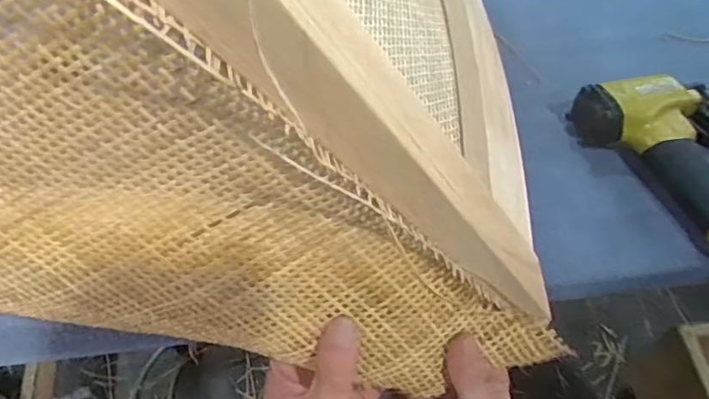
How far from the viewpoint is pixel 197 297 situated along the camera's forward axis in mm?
311

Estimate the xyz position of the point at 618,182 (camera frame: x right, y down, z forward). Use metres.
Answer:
(0.222, -0.015, 0.491)

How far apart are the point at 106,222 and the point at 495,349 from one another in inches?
9.98

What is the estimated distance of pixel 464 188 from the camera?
307 mm

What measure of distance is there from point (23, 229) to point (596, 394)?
1143 millimetres

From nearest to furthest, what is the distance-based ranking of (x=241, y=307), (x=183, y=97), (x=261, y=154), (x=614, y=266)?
(x=183, y=97) → (x=261, y=154) → (x=241, y=307) → (x=614, y=266)

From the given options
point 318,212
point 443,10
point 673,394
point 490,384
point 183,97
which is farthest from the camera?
point 673,394

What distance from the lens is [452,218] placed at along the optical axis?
0.945 ft

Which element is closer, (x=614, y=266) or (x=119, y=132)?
(x=119, y=132)

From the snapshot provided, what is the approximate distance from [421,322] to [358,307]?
0.140ft

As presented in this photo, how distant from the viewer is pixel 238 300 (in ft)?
1.031

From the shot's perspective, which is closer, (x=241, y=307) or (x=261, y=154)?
(x=261, y=154)

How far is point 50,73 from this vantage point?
219 mm

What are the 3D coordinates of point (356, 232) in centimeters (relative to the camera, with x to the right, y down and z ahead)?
(0.1, 1.7, 30.1)

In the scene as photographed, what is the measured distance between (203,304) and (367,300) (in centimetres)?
9.3

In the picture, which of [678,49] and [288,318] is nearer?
[288,318]

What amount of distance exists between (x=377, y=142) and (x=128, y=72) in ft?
0.346

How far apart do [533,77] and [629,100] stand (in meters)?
0.103

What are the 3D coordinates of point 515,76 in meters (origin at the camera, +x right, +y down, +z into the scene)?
(0.158, -0.122, 0.565)

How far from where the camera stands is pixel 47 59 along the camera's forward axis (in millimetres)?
214

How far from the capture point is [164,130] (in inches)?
9.56

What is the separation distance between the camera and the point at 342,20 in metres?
0.232

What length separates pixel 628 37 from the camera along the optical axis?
81.3cm
